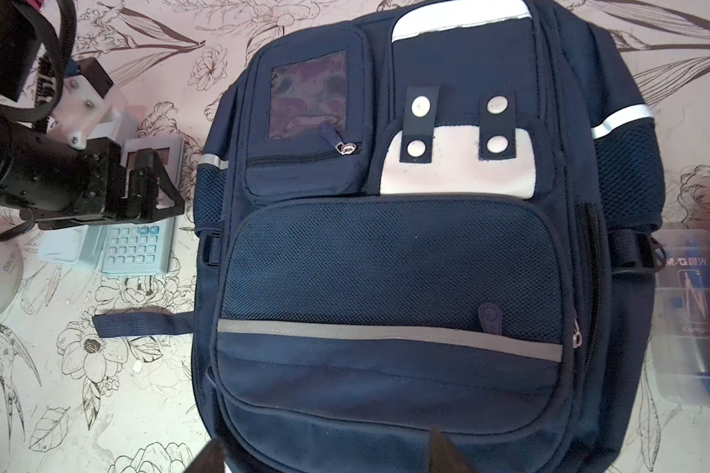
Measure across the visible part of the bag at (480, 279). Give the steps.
Physical size: about 35.8 cm
Endpoints: (198, 276), (654, 281)
Size in pixels = sqrt((654 - 198)^2 + (281 - 276)^2) = 456 px
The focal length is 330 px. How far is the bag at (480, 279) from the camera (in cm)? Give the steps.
Distance from the camera = focal length * physical size / size in pixels = 330 * 35.8 / 456 = 25.9 cm
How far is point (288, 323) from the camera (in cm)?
23.4
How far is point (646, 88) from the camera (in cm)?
30.8
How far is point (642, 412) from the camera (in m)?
0.252
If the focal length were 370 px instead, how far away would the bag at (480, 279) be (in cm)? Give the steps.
Distance from the camera = focal length * physical size / size in pixels = 370 * 35.8 / 456 = 29.0 cm
